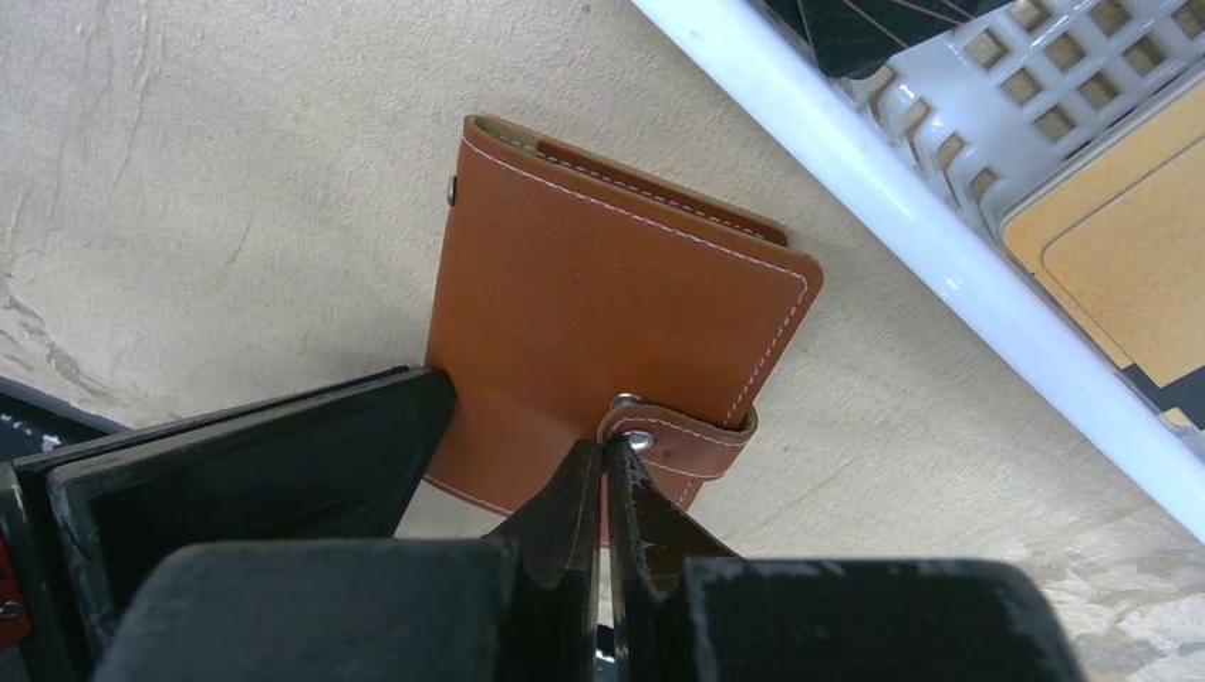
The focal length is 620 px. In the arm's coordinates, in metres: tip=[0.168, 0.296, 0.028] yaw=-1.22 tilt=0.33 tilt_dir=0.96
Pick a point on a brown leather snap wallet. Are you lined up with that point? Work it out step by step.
Brown leather snap wallet: pixel (621, 287)
Spot straight below the gripper: (623, 402)
Gap right in the picture ~ 0.002 m
Gap up in the picture ~ 0.044 m
Picture right, in the arm's axes = (cos(yaw), sin(yaw)) = (cos(-1.22), sin(-1.22)) = (0.344, -0.939)
Picture up, in the arm's axes = (-sin(yaw), cos(yaw)) = (0.939, 0.344)
Move = gap right * picture right + gap up * picture up = 0.002 * (0.344, -0.939) + 0.044 * (0.939, 0.344) = (0.042, 0.013) m
New position = tip + move = (0.168, 0.296) + (0.042, 0.013) = (0.210, 0.309) m
Length of the move = sqrt(0.042**2 + 0.013**2) = 0.044 m
Lined up (within 0.02 m)? 0.044 >= 0.02, so no
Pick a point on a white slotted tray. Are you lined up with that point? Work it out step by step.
White slotted tray: pixel (993, 81)
Spot straight below the gripper: (623, 402)
Gap right in the picture ~ 0.067 m
Gap up in the picture ~ 0.084 m
Picture right, in the arm's axes = (cos(yaw), sin(yaw)) = (cos(-1.22), sin(-1.22)) = (0.344, -0.939)
Picture up, in the arm's axes = (-sin(yaw), cos(yaw)) = (0.939, 0.344)
Move = gap right * picture right + gap up * picture up = 0.067 * (0.344, -0.939) + 0.084 * (0.939, 0.344) = (0.102, -0.034) m
New position = tip + move = (0.168, 0.296) + (0.102, -0.034) = (0.270, 0.262) m
Length of the move = sqrt(0.102**2 + (-0.034)**2) = 0.108 m
Lined up (within 0.02 m)? 0.108 >= 0.02, so no
